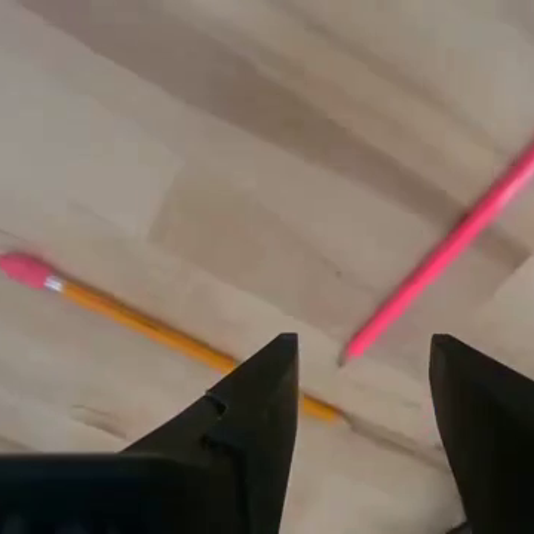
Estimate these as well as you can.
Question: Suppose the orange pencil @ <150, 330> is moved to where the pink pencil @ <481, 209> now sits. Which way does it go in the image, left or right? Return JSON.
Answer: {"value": "right"}

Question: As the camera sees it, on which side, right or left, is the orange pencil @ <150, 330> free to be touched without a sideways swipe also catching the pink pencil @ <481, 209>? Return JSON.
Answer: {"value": "left"}

